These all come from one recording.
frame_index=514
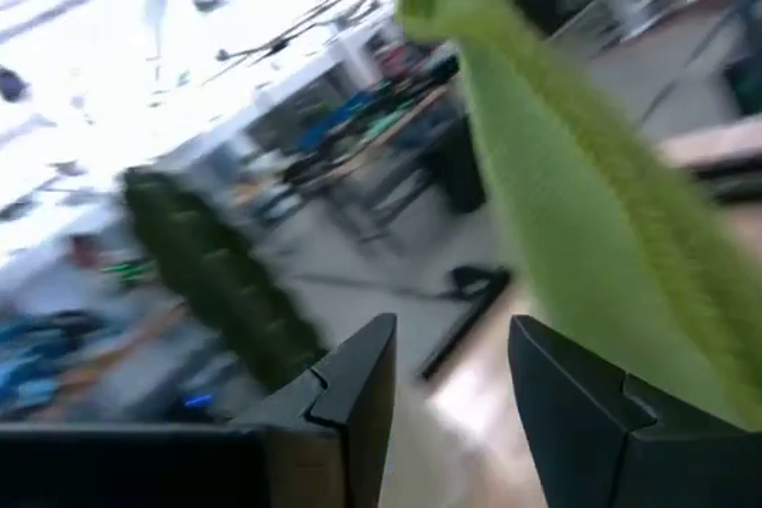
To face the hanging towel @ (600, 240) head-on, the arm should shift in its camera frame up.
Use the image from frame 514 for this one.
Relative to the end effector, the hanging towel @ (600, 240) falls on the right.
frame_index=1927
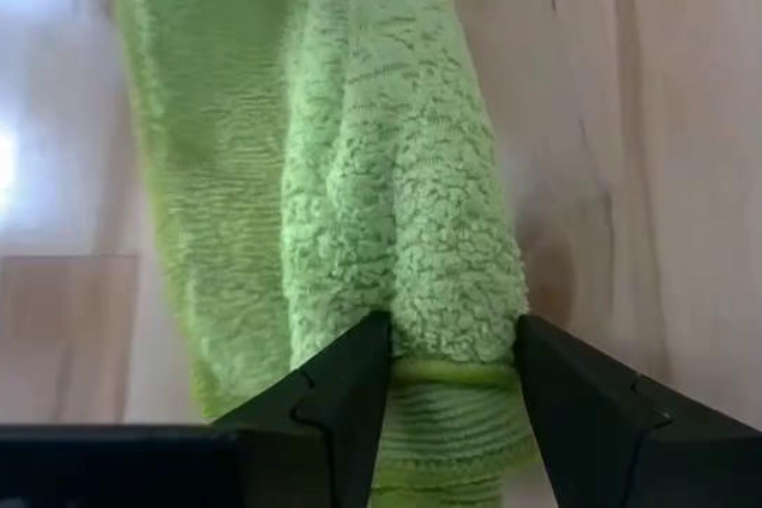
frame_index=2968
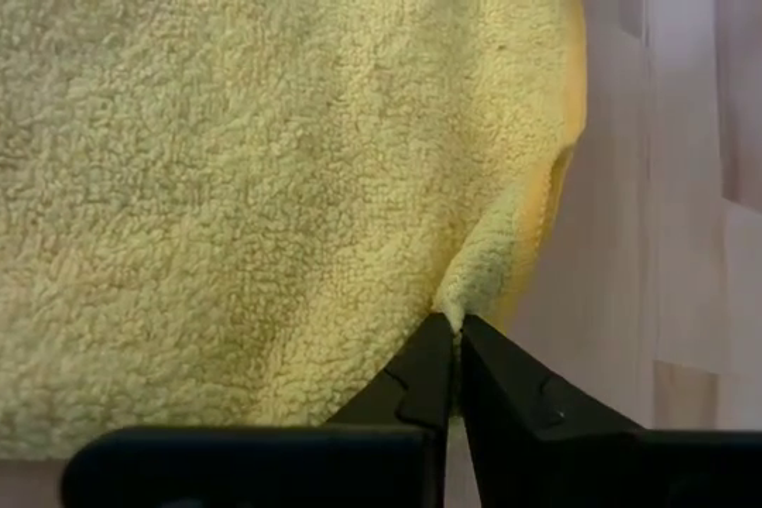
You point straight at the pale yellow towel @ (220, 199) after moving two inches left and one inch up.
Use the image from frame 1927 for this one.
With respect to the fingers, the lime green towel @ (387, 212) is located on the left.
